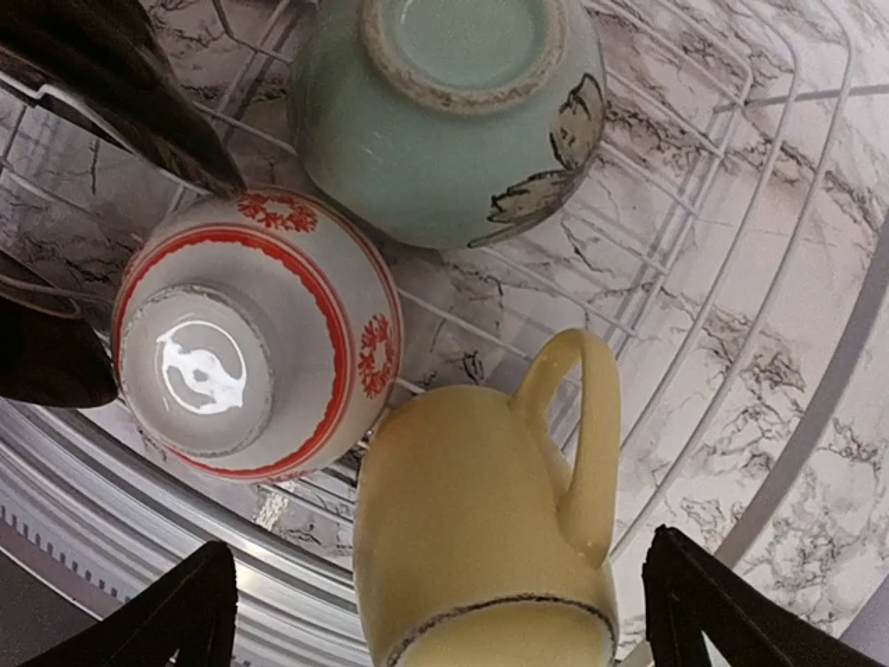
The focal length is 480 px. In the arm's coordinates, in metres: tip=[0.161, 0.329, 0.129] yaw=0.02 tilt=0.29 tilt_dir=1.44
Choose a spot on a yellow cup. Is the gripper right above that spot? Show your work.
Yellow cup: pixel (482, 569)
Where the gripper would land: (436, 543)
Error right in the picture ≈ 0.010 m
Error up in the picture ≈ -0.001 m
Picture right, in the arm's axes = (cos(yaw), sin(yaw)) = (cos(0.02), sin(0.02)) = (1.000, 0.020)
Picture up, in the arm's axes = (-sin(yaw), cos(yaw)) = (-0.020, 1.000)
Move = error right × picture right + error up × picture up = 0.010 × (1.000, 0.020) + (-0.001) × (-0.020, 1.000) = (0.010, -0.001) m
Target = tip + move = (0.161, 0.329) + (0.010, -0.001) = (0.171, 0.328) m
Length of the move = √(0.010² + (-0.001)²) = 0.010 m
Lined up (within 0.02 m)? 0.010 < 0.02, so yes
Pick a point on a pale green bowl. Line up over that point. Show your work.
Pale green bowl: pixel (449, 117)
Where the gripper would land: (436, 543)
Error right in the picture ≈ 0.006 m
Error up in the picture ≈ 0.101 m
Picture right, in the arm's axes = (cos(yaw), sin(yaw)) = (cos(0.02), sin(0.02)) = (1.000, 0.020)
Picture up, in the arm's axes = (-sin(yaw), cos(yaw)) = (-0.020, 1.000)
Move = error right × picture right + error up × picture up = 0.006 × (1.000, 0.020) + 0.101 × (-0.020, 1.000) = (0.004, 0.101) m
Target = tip + move = (0.161, 0.329) + (0.004, 0.101) = (0.165, 0.430) m
Length of the move = √(0.004² + 0.101²) = 0.101 m
Lined up already (within 0.02 m)? 0.101 ≥ 0.02, so no
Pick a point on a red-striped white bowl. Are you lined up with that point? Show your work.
Red-striped white bowl: pixel (257, 313)
Where the gripper would land: (436, 543)
Error right in the picture ≈ -0.044 m
Error up in the picture ≈ 0.053 m
Picture right, in the arm's axes = (cos(yaw), sin(yaw)) = (cos(0.02), sin(0.02)) = (1.000, 0.020)
Picture up, in the arm's axes = (-sin(yaw), cos(yaw)) = (-0.020, 1.000)
Move = error right × picture right + error up × picture up = -0.044 × (1.000, 0.020) + 0.053 × (-0.020, 1.000) = (-0.045, 0.052) m
Target = tip + move = (0.161, 0.329) + (-0.045, 0.052) = (0.116, 0.381) m
Length of the move = √((-0.045)² + 0.052²) = 0.069 m
Lined up (within 0.02 m)? 0.069 ≥ 0.02, so no
